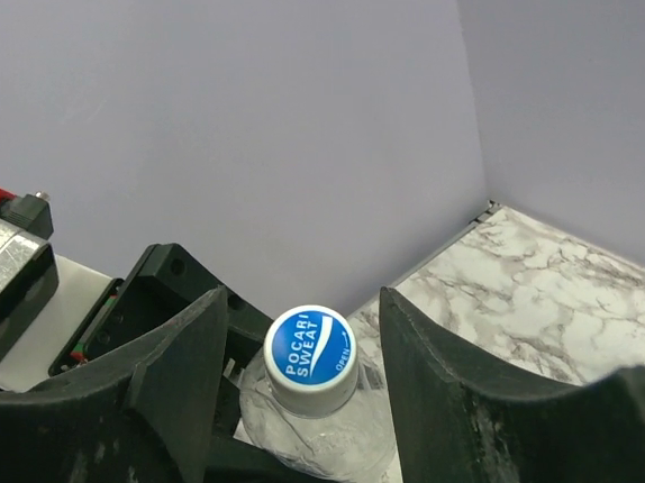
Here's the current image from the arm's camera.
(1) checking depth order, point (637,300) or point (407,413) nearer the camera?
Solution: point (407,413)
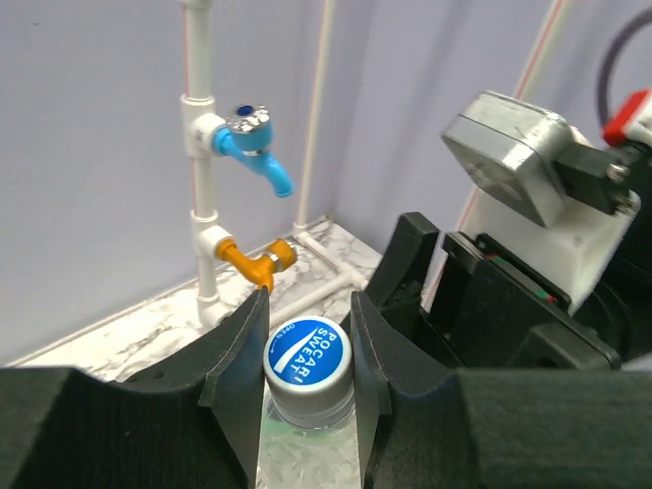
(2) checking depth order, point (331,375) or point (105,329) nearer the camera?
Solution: point (331,375)
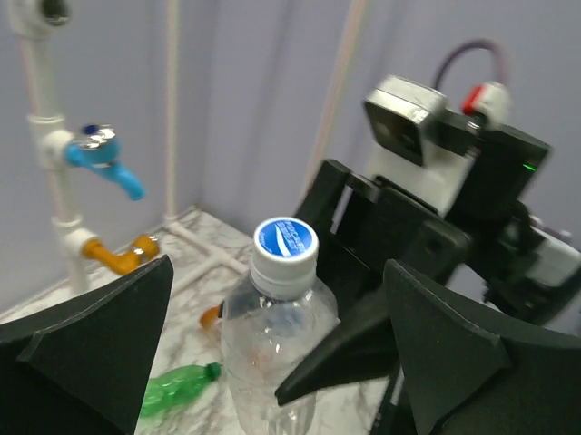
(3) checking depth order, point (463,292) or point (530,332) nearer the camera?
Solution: point (530,332)
